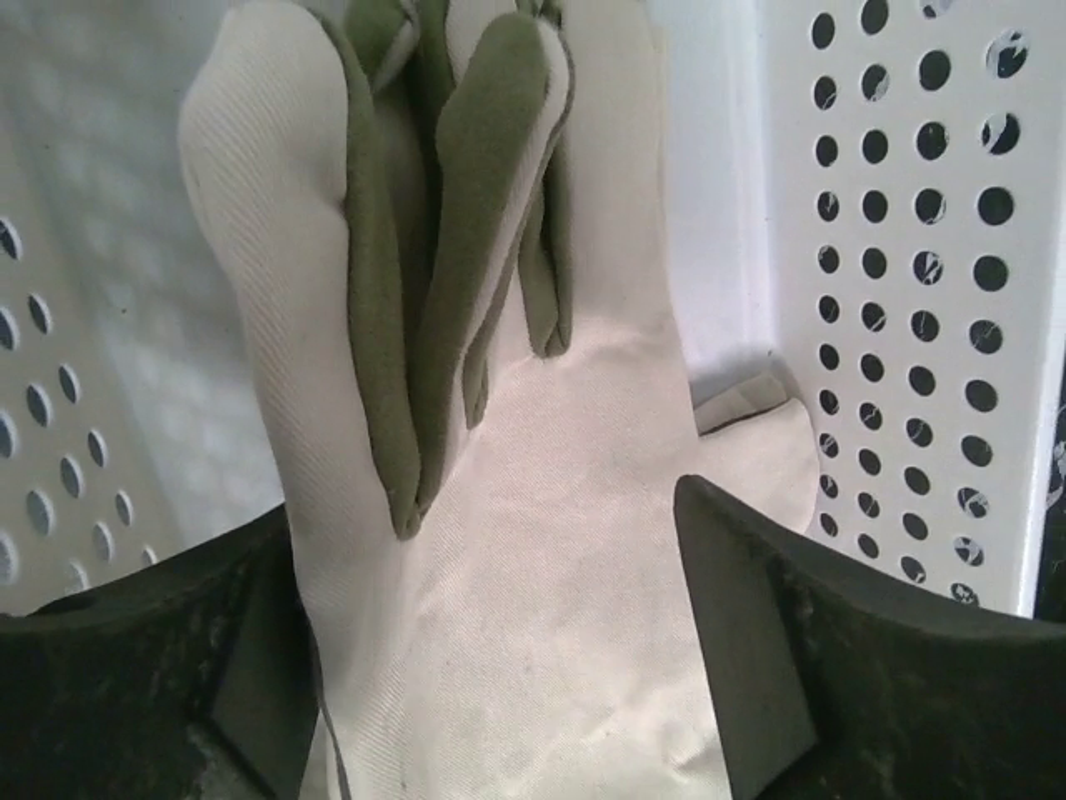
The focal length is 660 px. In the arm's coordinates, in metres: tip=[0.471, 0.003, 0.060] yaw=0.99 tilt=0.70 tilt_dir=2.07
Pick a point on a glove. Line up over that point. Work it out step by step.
Glove: pixel (483, 437)
Going straight down, the gripper lands at: (486, 457)
Offset right in the picture: about -0.001 m
Offset up in the picture: about 0.005 m
Picture right, in the arm's axes = (cos(yaw), sin(yaw)) = (cos(0.99), sin(0.99)) = (0.549, 0.836)
Picture up, in the arm's axes = (-sin(yaw), cos(yaw)) = (-0.836, 0.549)
Move = offset right * picture right + offset up * picture up = -0.001 * (0.549, 0.836) + 0.005 * (-0.836, 0.549) = (-0.005, 0.002) m
Goal = tip + move = (0.471, 0.003) + (-0.005, 0.002) = (0.466, 0.005) m
Distance to move = sqrt((-0.005)^2 + 0.002^2) = 0.005 m
Already lined up (within 0.02 m)? 0.005 < 0.02, so yes
